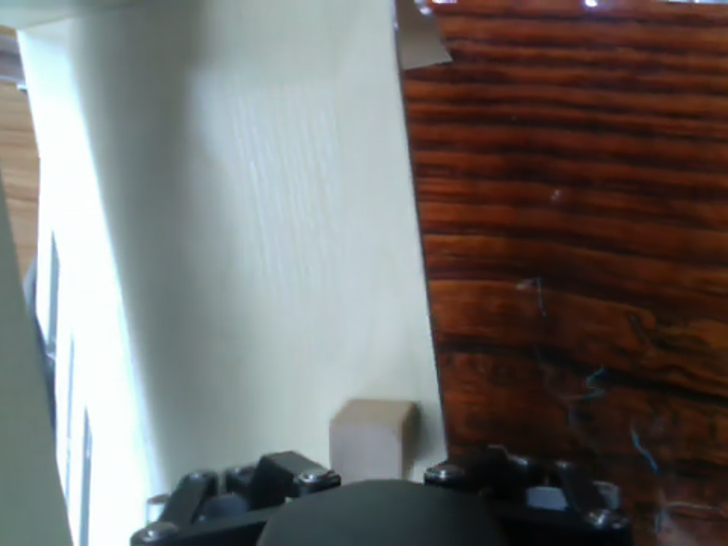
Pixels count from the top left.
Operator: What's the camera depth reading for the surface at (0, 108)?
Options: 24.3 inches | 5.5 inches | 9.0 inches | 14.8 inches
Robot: 24.3 inches
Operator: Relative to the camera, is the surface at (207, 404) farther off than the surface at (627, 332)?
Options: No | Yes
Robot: No
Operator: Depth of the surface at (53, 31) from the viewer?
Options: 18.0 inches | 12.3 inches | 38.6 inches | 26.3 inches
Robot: 12.3 inches
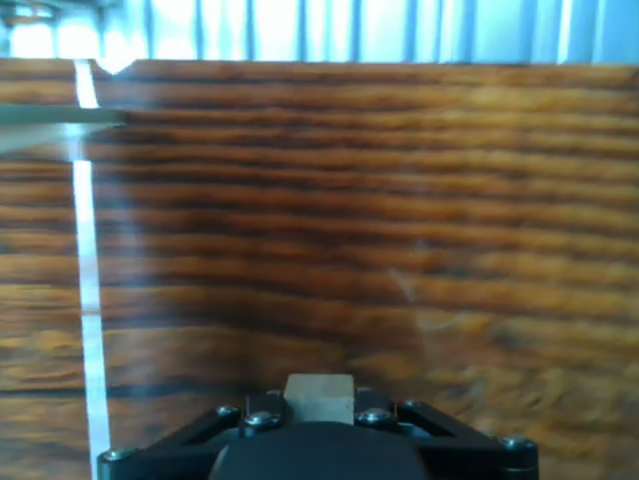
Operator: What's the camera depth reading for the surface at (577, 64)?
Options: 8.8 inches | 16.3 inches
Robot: 16.3 inches
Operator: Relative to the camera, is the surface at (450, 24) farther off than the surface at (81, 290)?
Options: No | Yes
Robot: No
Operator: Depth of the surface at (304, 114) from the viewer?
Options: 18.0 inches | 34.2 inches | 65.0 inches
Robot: 18.0 inches
